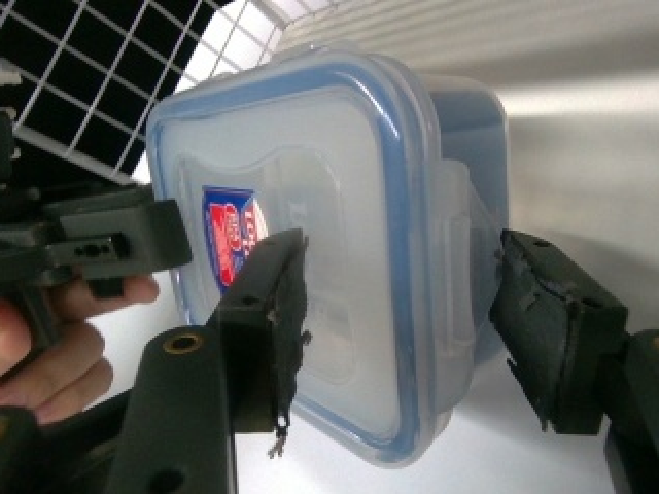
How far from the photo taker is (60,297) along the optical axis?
0.662 feet

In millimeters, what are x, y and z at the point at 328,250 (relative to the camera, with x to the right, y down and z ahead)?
(0, 1, 93)

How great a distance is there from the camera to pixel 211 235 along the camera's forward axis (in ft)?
0.537

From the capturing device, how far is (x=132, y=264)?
15.5 centimetres

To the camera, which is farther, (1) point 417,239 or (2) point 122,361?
(2) point 122,361

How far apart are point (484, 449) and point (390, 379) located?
7.0 cm

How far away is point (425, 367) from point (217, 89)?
96 mm

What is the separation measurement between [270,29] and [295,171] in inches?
11.16

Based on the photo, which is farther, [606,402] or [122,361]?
[122,361]

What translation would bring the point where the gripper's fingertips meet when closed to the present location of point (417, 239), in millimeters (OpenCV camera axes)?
(-1, -8, -36)

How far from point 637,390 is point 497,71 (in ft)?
0.459

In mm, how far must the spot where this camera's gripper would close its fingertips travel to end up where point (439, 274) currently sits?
32

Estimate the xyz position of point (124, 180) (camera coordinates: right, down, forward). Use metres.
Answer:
(-0.126, -0.041, 0.283)

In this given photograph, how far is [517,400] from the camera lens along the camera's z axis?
5.19 inches

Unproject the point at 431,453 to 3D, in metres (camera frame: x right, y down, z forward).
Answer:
(0.034, 0.068, 0.145)

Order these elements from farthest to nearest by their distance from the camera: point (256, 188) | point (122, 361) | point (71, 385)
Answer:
point (122, 361)
point (71, 385)
point (256, 188)

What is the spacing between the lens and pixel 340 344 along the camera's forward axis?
9.6 centimetres

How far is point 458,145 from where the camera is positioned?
0.318ft

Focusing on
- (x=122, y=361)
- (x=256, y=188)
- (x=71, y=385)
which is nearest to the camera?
(x=256, y=188)

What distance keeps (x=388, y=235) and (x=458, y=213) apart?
1.4 cm

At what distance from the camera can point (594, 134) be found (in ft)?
0.427

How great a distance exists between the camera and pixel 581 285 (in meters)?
0.073

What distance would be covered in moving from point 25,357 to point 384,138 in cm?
19.6

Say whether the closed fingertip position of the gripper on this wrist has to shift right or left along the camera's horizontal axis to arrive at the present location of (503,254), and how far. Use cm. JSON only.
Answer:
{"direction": "right", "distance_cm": 2.3}

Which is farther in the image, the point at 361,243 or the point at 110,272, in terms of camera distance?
the point at 110,272

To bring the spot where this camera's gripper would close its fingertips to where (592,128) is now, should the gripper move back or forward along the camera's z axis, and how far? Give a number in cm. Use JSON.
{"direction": "forward", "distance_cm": 2.0}

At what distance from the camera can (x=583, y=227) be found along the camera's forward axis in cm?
12.3
